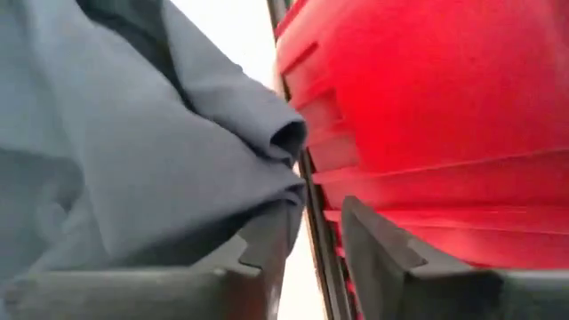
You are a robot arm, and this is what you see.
How far is the spot at pixel (421, 254) located from the spot at pixel (404, 278), in millimetres? Return JSON.
Answer: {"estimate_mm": 9}
Which has the lower depth value, the spot at pixel (217, 180) or the spot at pixel (404, 278)? Return JSON.
Answer: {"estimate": "spot at pixel (404, 278)"}
Estimate the distance from the camera to the spot at pixel (272, 162). In millimetres, please. Return JSON.
Answer: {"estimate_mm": 113}
Of the spot at pixel (421, 254) and the spot at pixel (263, 200), which has the smaller depth? Return JSON.
Answer: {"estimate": "spot at pixel (421, 254)"}
At what distance from the camera does the spot at pixel (456, 282) appear, in millimetres? Return JSON.
Answer: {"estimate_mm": 43}
I'm wondering how far the spot at pixel (272, 162) is from the spot at pixel (369, 270). In millimetres, please. Return JSON.
Answer: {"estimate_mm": 54}
Please report the distance between the lens and the spot at pixel (369, 270). In millimetres, please. Return JSON.
Answer: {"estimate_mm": 76}
